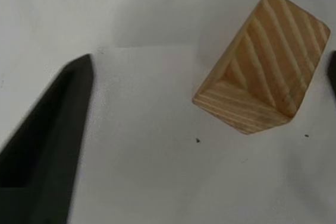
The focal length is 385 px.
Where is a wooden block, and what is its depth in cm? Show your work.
Position in the image: (261, 65)
Edges: (229, 44), (306, 93)
Size in pixels = sqrt((306 - 229)^2 + (93 - 44)^2) = 91 px
True size: about 2.7 cm
Distance from the camera = focal length * true size / size in pixels = 385 * 2.7 / 91 = 11.4 cm
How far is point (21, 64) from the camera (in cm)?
14.5
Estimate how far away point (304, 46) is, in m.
0.119
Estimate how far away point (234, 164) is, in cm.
14.8
